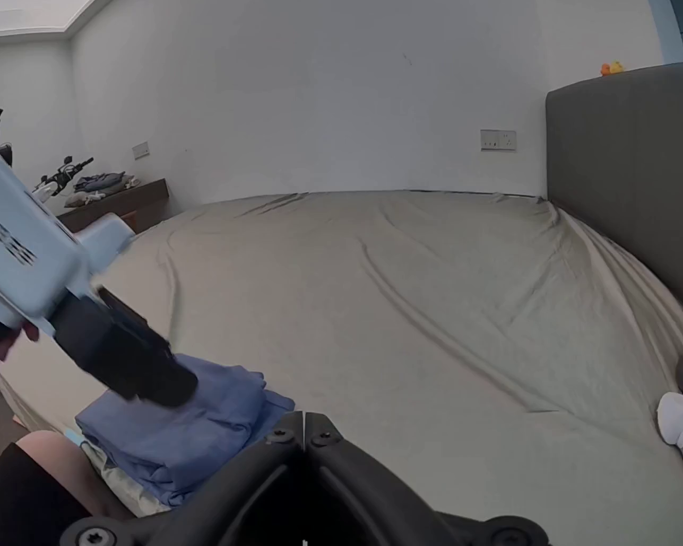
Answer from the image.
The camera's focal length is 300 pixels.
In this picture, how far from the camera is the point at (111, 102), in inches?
60.8

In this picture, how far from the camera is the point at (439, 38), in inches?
41.9

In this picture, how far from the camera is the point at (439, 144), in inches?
50.9

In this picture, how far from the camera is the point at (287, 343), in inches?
17.1

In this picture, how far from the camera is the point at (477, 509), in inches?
7.5

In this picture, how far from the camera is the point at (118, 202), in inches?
55.5

